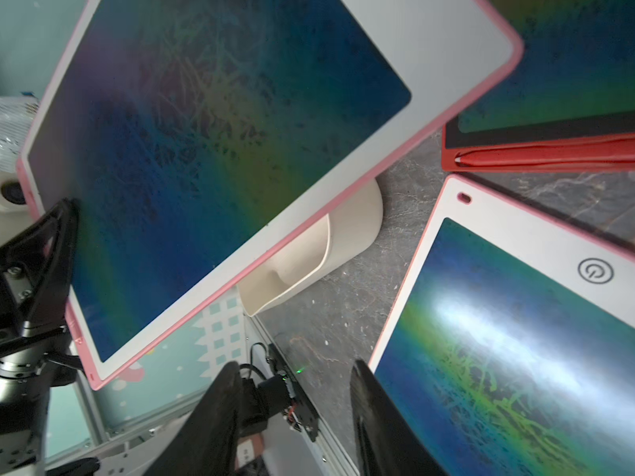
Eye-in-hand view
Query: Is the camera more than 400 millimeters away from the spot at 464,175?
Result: No.
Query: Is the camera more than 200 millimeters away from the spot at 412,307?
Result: Yes.
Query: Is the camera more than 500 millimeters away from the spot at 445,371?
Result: No.
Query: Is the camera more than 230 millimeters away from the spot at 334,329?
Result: Yes.
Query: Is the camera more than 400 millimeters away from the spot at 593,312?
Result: No.
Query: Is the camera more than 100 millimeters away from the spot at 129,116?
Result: Yes.
